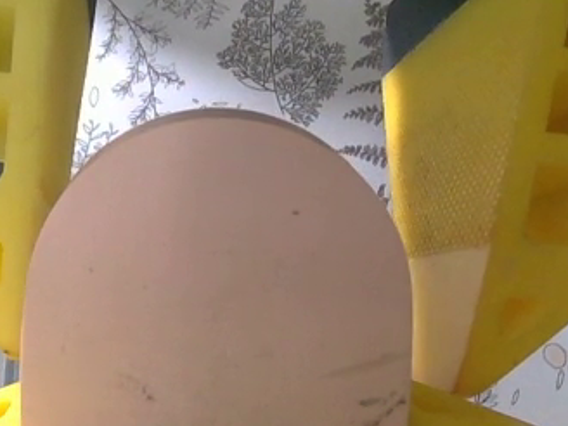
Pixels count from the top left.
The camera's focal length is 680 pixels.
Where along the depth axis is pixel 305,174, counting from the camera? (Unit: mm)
66mm
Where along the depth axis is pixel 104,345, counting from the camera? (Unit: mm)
65mm
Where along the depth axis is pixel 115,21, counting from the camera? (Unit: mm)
332mm
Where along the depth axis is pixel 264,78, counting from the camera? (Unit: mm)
314mm
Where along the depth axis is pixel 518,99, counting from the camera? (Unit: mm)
85mm
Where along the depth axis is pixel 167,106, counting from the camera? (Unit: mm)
312mm
